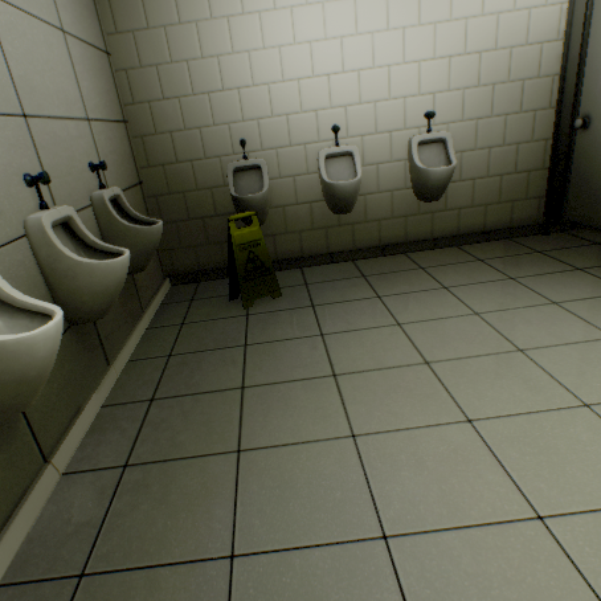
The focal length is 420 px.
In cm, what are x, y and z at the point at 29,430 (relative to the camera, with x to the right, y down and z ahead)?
(-109, 53, 162)

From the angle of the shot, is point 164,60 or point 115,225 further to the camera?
point 164,60

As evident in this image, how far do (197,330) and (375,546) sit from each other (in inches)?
80.5

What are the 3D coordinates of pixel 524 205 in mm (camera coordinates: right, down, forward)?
(2082, -874, 4138)

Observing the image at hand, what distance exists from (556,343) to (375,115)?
2.38 meters

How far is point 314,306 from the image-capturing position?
3208mm

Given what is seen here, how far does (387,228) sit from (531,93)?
159 centimetres

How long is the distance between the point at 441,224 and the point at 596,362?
2.21 meters

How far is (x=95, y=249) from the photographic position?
2180mm

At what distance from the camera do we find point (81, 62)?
8.95ft

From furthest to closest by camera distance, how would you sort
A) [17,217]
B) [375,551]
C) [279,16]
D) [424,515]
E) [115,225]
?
1. [279,16]
2. [115,225]
3. [17,217]
4. [424,515]
5. [375,551]

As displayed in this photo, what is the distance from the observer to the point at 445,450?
5.57ft

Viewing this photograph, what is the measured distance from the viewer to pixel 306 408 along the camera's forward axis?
2.04 m

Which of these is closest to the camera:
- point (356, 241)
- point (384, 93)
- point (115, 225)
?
point (115, 225)

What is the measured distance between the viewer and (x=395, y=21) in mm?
3494

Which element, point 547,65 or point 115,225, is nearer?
point 115,225

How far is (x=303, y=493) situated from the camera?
1559mm

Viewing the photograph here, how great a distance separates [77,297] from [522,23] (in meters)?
3.93

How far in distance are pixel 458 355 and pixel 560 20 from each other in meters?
3.08

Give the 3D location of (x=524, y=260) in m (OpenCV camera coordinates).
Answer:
(1.83, -0.32, 3.63)

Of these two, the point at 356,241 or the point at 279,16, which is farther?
the point at 356,241

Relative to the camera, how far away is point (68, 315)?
6.59 feet

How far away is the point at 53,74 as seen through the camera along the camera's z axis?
2.31 m
